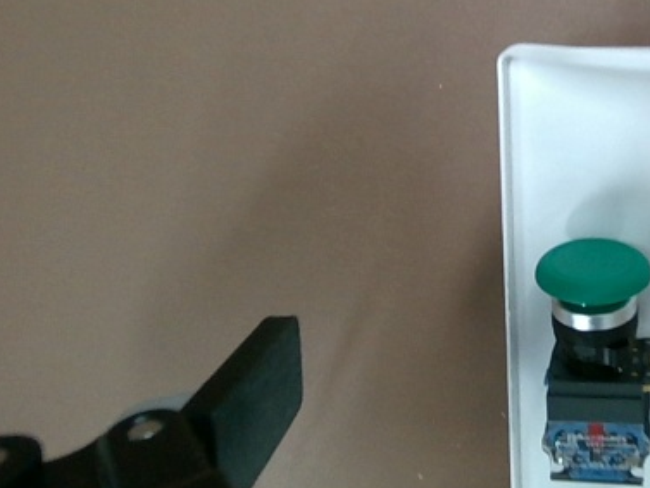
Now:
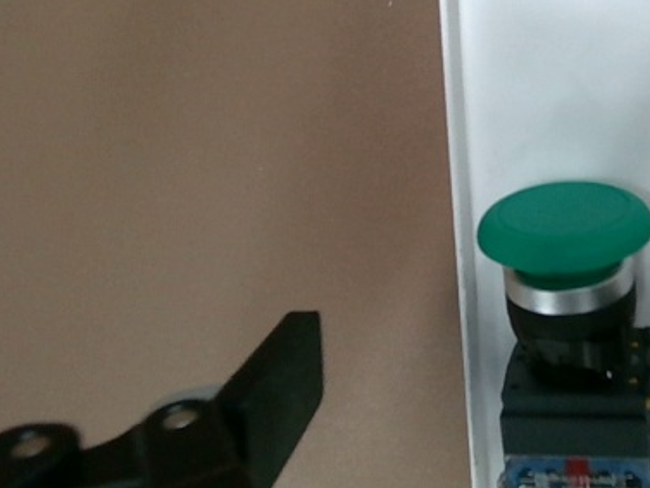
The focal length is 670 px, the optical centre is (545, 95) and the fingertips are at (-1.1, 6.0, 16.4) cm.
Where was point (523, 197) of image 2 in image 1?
[564, 250]
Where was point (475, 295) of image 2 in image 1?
[513, 303]
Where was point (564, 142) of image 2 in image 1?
[589, 212]
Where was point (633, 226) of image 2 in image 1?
[639, 275]
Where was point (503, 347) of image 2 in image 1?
[541, 346]
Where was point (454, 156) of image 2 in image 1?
[506, 215]
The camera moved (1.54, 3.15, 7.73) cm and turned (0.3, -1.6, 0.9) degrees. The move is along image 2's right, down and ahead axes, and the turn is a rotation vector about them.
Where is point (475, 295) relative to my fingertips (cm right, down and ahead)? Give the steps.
Match in image 1: (513, 303)
Lens distortion: small
Corrected for the turn = (513, 303) rotated by (-0.3, 1.6, -0.9) degrees = (535, 307)
Parallax in x = 535 - 475 = 60 px
Pixels from centre = 535 - 545 = -10 px
Depth = (focal length * move right - pixels from centre * move ahead) / parallax = (670 * 1.54 - (-10) * 7.73) / 60 = (1031.8 - (-77.3)) / 60 = 1109.1 / 60 = 18.5 cm
Right of the camera = (x - centre x) * depth / focal length = (475 - 545) * 18.5 / 670 = -1.9 cm
Down from the camera = (y - centre y) * depth / focal length = (295 - 95) * 18.5 / 670 = 5.5 cm
From the fingertips = (right, down, depth) - fingertips = (-1.9, 5.5, 18.5) - (-1.1, 6.0, 16.4) = (-0.8, -0.5, 2.1) cm
Would the fingertips close on that exact spot? no
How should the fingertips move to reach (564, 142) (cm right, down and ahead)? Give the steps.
Match in image 1: (589, 212)
Lens distortion: small
Corrected for the turn = (589, 212) rotated by (-0.3, 1.6, -0.9) degrees = (610, 215)
Parallax in y = 215 - 142 = 73 px
Pixels from centre = 215 - 95 = 120 px
Depth = (focal length * move down - pixels from centre * move ahead) / parallax = (670 * 3.15 - 120 * 7.73) / 73 = (2110.5 - 927.6) / 73 = 1182.9 / 73 = 16.2 cm
Right of the camera = (x - centre x) * depth / focal length = (564 - 545) * 16.2 / 670 = 0.5 cm
Down from the camera = (y - centre y) * depth / focal length = (142 - 95) * 16.2 / 670 = 1.1 cm
From the fingertips = (right, down, depth) - fingertips = (0.5, 1.1, 16.2) - (-1.1, 6.0, 16.4) = (1.6, -4.9, -0.2) cm
Would the fingertips close on that exact spot? no
